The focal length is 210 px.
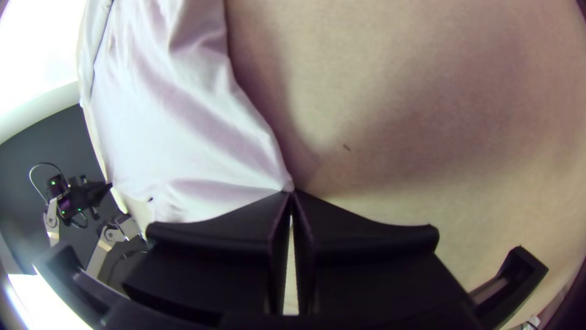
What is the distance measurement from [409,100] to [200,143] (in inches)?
4.75

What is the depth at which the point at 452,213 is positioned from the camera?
0.075 metres

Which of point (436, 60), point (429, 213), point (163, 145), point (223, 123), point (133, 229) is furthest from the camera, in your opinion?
point (133, 229)

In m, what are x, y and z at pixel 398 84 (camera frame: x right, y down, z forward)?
(0.041, -0.021, 0.071)

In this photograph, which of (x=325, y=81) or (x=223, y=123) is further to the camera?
(x=223, y=123)

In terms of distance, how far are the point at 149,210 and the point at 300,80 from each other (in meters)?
0.343

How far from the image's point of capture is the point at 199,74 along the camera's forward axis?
0.348ft

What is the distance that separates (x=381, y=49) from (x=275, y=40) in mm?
46

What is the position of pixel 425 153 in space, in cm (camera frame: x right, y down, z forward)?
(5.5, 0.6, 7.5)

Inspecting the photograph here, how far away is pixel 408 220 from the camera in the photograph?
0.286 ft

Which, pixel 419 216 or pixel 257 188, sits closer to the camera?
pixel 419 216

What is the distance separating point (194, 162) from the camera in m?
0.144

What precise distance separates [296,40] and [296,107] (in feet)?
0.099

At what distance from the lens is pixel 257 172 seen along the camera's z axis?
0.113 metres

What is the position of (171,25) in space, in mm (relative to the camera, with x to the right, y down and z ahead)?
(-74, -70, 100)

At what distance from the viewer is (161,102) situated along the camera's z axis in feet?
0.455

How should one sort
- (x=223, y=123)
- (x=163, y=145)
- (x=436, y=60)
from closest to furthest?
1. (x=436, y=60)
2. (x=223, y=123)
3. (x=163, y=145)

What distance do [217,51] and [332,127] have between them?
7.1cm

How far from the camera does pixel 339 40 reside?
7.5 centimetres

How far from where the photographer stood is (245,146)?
0.366ft

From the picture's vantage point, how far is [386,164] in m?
0.085

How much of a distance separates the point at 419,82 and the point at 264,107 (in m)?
0.072

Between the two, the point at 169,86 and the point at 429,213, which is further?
the point at 169,86
